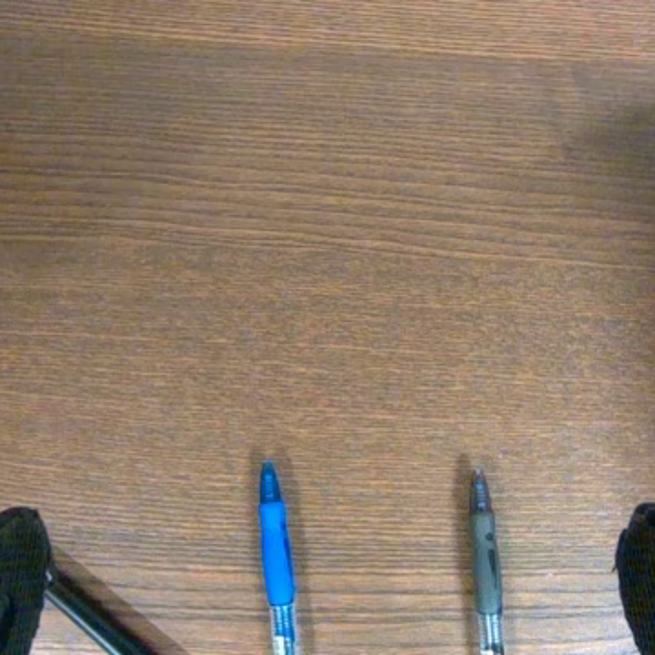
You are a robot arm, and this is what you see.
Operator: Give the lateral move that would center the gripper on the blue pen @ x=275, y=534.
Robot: 1.1 inches to the left
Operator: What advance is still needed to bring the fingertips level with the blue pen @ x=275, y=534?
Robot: 4.4 inches
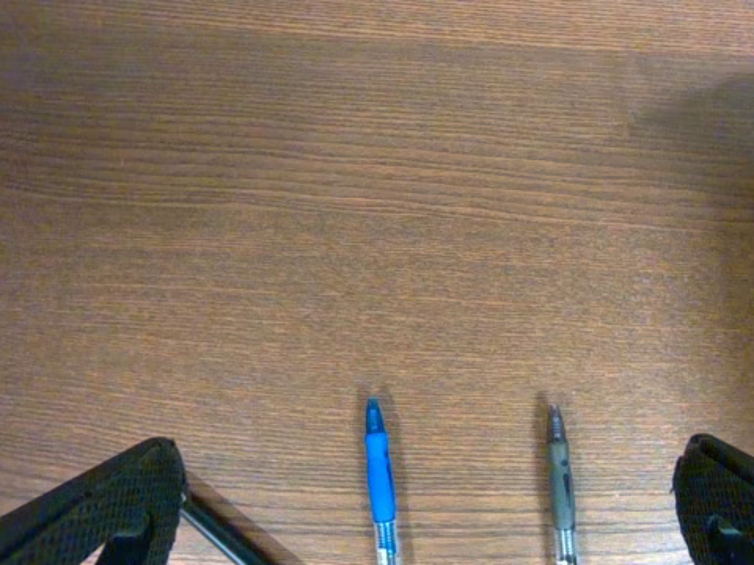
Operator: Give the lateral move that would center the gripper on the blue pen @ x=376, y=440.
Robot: 1.2 inches to the left
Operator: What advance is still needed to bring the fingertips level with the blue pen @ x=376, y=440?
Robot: 4.6 inches
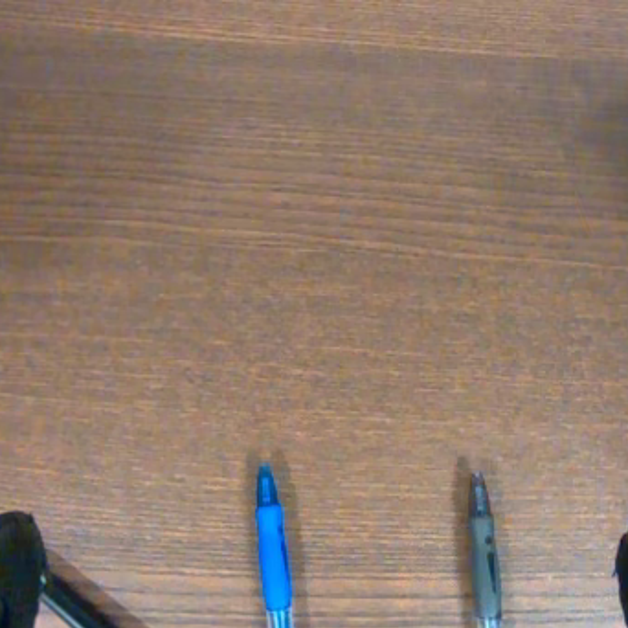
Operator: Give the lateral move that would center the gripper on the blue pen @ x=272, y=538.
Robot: 1.1 inches to the left
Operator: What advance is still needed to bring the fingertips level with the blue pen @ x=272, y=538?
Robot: 4.4 inches
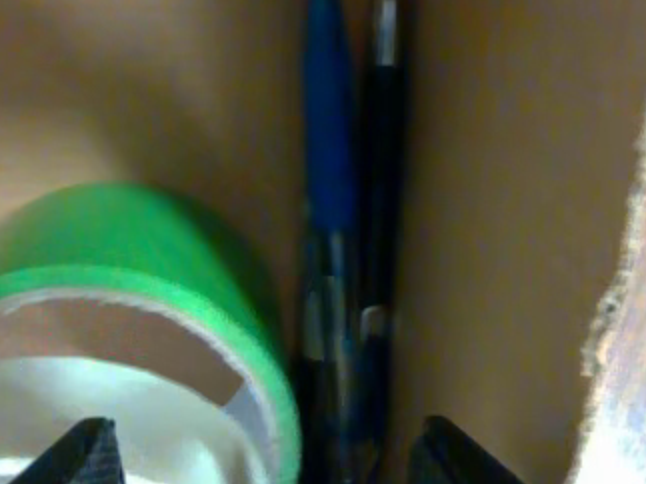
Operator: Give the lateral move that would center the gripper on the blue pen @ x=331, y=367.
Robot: 0.6 inches to the right
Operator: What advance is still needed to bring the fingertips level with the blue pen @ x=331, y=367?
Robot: 2.9 inches
